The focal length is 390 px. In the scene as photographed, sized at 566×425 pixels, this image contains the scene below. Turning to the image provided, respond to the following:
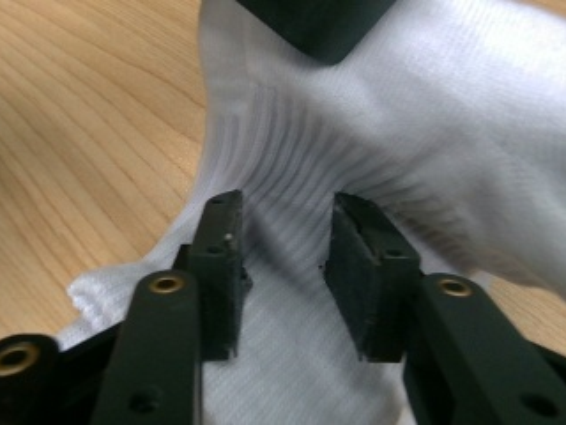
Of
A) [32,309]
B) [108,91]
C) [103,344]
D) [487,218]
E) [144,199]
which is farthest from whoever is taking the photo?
[108,91]

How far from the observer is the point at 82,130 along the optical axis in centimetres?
14.6

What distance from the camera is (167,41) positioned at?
0.568ft

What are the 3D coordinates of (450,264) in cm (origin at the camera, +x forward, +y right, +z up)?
(9.9, 4.2, -1.3)

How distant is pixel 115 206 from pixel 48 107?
6.1 cm

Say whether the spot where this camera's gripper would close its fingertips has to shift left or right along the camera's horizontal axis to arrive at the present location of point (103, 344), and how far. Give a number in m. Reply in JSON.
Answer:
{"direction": "left", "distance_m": 0.031}

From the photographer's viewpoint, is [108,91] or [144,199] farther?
[108,91]

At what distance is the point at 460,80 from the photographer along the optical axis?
0.07 m

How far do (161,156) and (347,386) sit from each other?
99 mm

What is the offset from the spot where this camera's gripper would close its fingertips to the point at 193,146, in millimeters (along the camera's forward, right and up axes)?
(30, -34, 31)

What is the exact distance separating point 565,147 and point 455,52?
0.085ft

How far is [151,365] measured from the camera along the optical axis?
49 mm

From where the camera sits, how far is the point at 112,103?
0.501 feet

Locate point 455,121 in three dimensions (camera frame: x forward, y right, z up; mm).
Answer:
(77, 34, 18)

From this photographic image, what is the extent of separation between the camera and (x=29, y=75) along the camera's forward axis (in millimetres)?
160

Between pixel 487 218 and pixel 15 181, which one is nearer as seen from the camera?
pixel 487 218

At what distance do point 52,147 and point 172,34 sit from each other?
0.08 meters

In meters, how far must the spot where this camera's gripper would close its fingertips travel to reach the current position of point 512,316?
0.07

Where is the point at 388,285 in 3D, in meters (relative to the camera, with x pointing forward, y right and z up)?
(0.072, 0.019, -0.013)

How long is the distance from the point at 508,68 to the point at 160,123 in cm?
11.7

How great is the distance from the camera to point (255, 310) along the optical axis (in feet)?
0.31

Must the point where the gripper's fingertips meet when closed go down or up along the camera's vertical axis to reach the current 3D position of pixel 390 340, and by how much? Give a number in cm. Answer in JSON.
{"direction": "down", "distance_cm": 1.8}

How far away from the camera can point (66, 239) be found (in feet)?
0.40

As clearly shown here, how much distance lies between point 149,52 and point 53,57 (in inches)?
1.72

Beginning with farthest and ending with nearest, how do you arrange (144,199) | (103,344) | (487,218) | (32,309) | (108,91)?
(108,91) → (144,199) → (32,309) → (487,218) → (103,344)

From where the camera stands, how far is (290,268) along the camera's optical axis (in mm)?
98

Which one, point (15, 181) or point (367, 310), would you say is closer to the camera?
point (367, 310)
